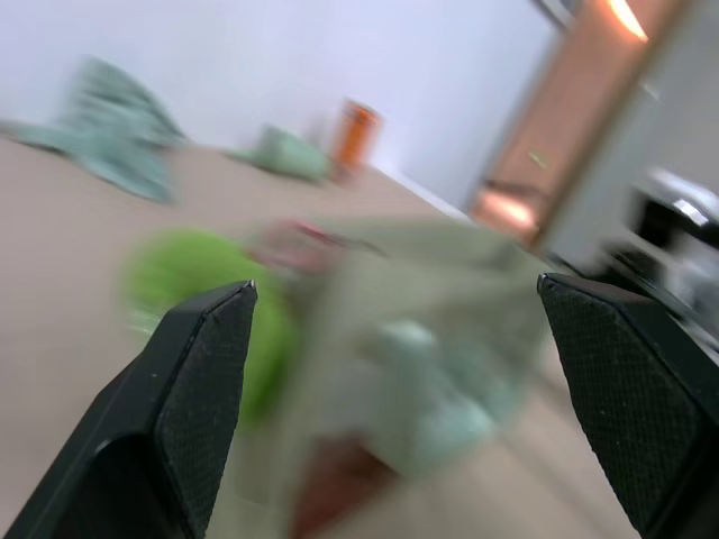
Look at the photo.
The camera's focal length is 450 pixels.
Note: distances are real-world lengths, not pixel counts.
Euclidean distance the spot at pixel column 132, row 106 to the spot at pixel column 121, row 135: 84 millimeters
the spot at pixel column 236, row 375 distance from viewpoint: 85 millimeters
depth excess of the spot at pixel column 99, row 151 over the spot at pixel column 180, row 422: 447 millimeters
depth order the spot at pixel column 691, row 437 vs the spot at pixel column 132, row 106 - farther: the spot at pixel column 132, row 106
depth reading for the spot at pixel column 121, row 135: 532 millimeters
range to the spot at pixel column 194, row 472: 65 millimeters
